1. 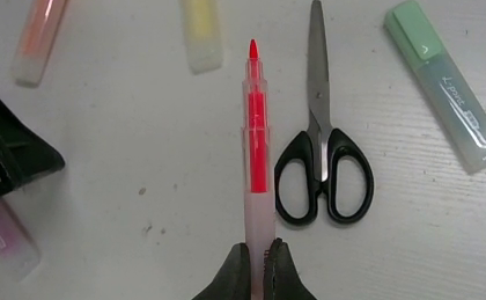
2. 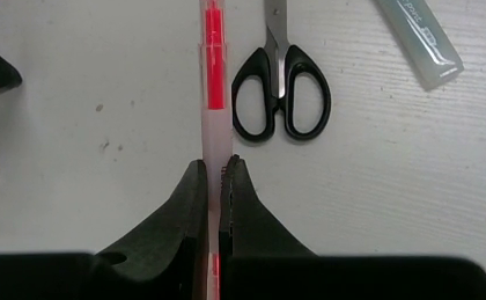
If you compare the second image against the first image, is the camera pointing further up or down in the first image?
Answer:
up
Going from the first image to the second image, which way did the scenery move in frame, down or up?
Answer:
up
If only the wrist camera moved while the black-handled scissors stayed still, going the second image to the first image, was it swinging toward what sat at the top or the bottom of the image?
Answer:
the top
